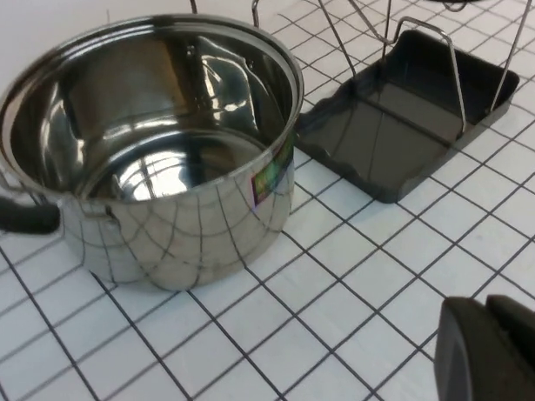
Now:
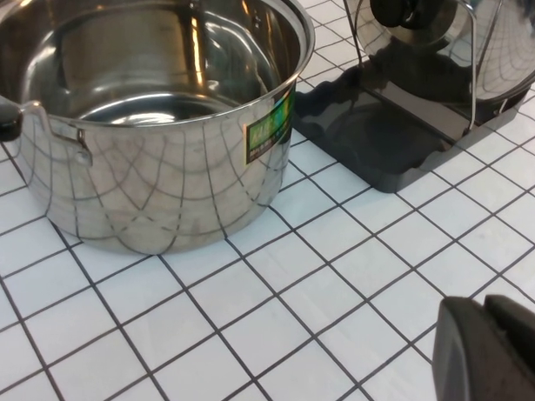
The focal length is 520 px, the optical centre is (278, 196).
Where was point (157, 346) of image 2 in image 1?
[194, 375]
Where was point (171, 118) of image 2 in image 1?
[183, 157]
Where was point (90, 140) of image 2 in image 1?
[117, 211]
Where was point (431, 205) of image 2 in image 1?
[430, 211]
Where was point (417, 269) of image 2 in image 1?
[421, 276]
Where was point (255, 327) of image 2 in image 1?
[279, 348]
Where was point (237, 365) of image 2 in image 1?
[266, 385]
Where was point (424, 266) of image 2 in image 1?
[427, 272]
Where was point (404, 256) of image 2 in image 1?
[408, 264]
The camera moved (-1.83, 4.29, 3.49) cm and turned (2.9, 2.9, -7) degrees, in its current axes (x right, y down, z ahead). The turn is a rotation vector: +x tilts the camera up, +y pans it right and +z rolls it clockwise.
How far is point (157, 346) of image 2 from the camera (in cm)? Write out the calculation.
Match in image 1: (194, 375)
Lens distortion: small
Corrected for the turn = (194, 375) rotated by (-2.9, -2.9, 7) degrees = (141, 393)
Parallax in y = 393 - 346 = 47 px
Pixels from centre = 393 - 196 = 197 px
Depth = (focal length · move down - pixels from centre · move ahead) / parallax = (520 · 4.29 - 197 · 3.49) / 47 = (2230.8 - 687.53) / 47 = 1543.27 / 47 = 32.8 cm
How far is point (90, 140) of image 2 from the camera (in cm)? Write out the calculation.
Match in image 1: (117, 211)
Lens distortion: small
Corrected for the turn = (117, 211) rotated by (-2.9, -2.9, 7) degrees = (85, 216)
Parallax in y = 216 - 140 = 76 px
Pixels from centre = 216 - 196 = 20 px
Depth = (focal length · move down - pixels from centre · move ahead) / parallax = (520 · 4.29 - 20 · 3.49) / 76 = (2230.8 - 69.8) / 76 = 2161 / 76 = 28.4 cm
